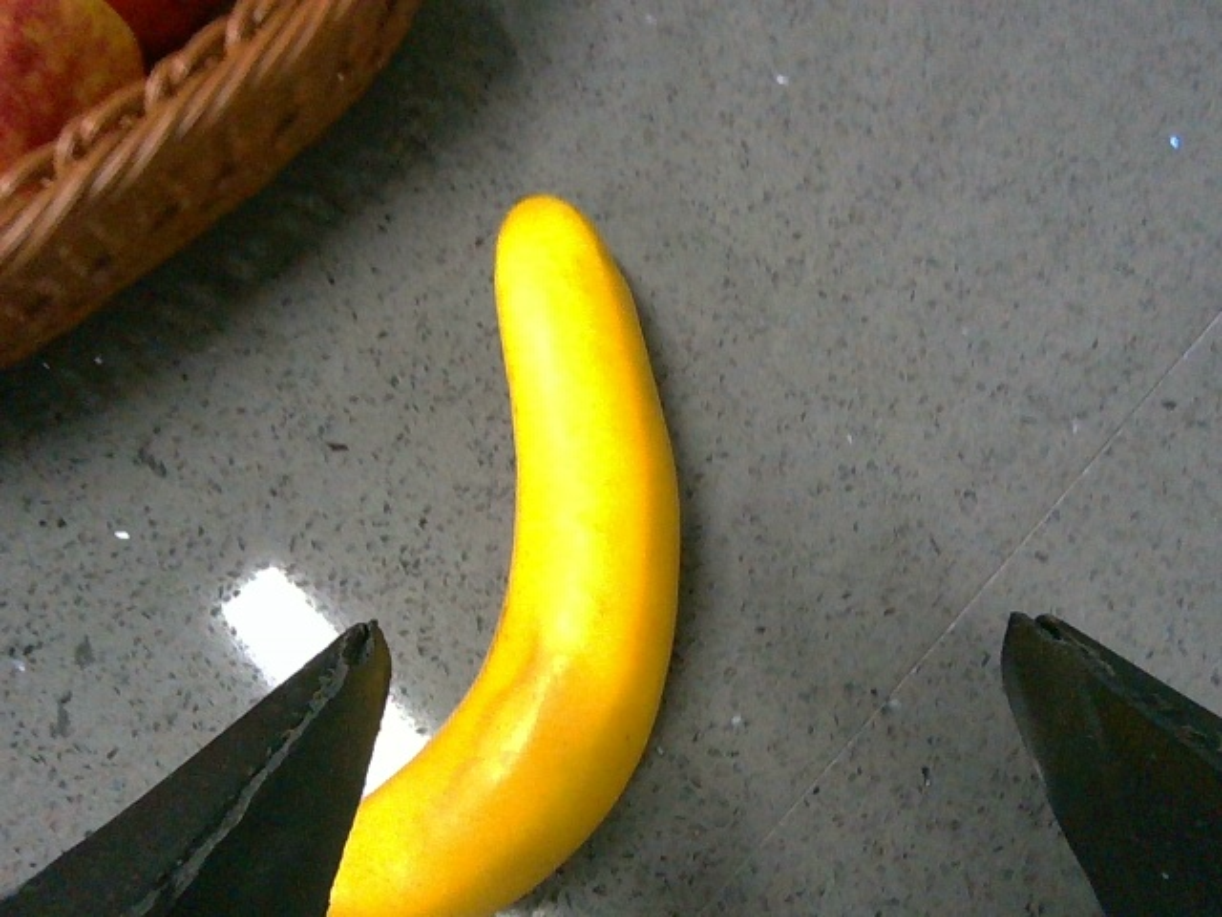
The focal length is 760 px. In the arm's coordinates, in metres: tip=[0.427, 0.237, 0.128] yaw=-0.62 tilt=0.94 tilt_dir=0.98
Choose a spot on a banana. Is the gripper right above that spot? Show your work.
Banana: pixel (583, 575)
Going straight down, the gripper lands at: (656, 700)
Gap right in the image ≈ -0.016 m
Gap up in the image ≈ 0.024 m
Image right, in the arm's axes = (cos(yaw), sin(yaw)) = (cos(-0.62), sin(-0.62)) = (0.814, -0.581)
Image up, in the arm's axes = (-sin(yaw), cos(yaw)) = (0.581, 0.814)
Move = gap right · image right + gap up · image up = -0.016 · (0.814, -0.581) + 0.024 · (0.581, 0.814) = (0.001, 0.029) m
Goal = tip + move = (0.427, 0.237) + (0.001, 0.029) = (0.428, 0.266) m
Distance to move = √(0.001² + 0.029²) = 0.029 m
Lined up (within 0.02 m)? 0.029 ≥ 0.02, so no
